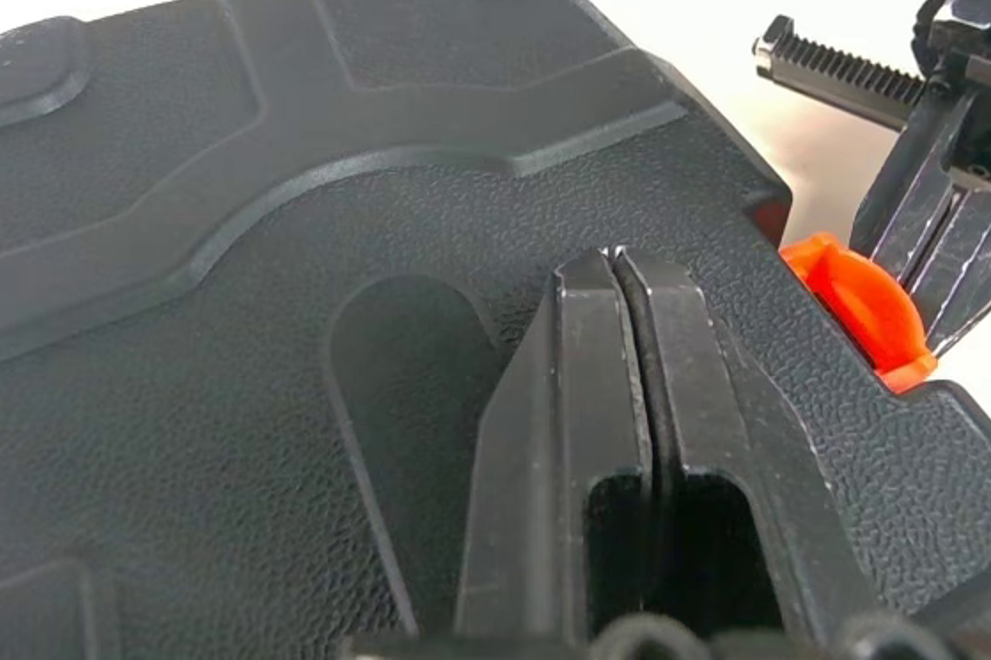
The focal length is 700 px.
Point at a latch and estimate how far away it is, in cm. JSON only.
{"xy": [855, 313], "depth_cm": 10.7}
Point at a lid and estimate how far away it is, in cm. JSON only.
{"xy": [344, 146], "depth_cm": 12.8}
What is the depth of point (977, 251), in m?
0.126
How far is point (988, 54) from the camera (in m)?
0.125
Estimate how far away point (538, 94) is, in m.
0.137
